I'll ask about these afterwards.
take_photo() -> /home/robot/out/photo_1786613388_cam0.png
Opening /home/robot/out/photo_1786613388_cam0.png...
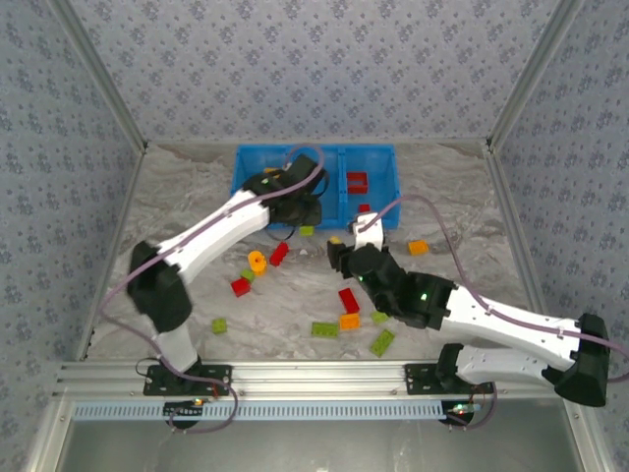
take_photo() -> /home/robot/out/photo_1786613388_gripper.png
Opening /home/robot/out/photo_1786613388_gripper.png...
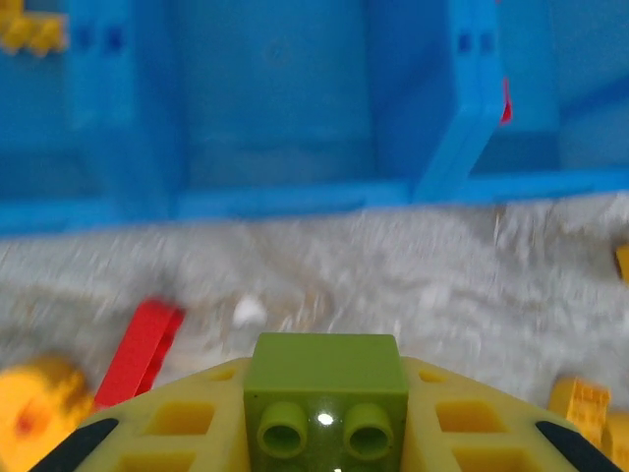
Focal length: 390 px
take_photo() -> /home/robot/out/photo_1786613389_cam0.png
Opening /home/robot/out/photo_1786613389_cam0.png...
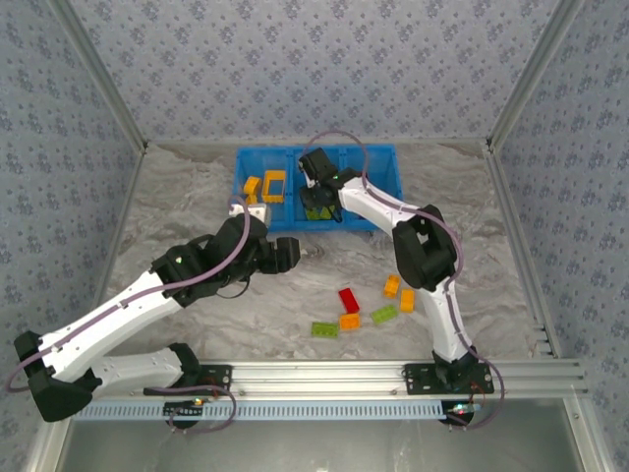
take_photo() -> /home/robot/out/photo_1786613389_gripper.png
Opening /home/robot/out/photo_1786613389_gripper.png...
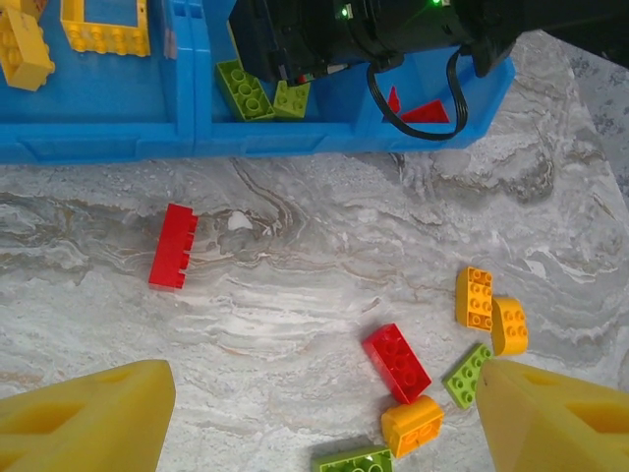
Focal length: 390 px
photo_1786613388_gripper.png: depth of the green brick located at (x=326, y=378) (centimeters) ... 7
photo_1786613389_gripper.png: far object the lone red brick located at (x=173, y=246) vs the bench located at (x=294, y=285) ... bench
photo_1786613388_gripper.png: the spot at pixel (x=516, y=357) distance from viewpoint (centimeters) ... 29
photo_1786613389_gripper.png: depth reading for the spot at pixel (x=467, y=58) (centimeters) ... 41
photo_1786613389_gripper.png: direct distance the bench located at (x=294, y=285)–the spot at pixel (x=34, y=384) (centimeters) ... 20
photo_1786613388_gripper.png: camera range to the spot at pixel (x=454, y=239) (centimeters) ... 28
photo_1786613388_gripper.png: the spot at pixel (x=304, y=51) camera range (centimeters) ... 26
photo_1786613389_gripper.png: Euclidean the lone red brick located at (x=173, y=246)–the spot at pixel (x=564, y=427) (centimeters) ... 27
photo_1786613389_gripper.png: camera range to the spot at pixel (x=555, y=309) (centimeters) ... 46
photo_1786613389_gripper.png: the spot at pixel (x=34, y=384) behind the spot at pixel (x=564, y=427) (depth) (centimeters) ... 20
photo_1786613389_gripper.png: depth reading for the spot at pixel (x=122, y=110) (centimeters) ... 33
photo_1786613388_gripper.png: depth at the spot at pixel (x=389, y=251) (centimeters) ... 27
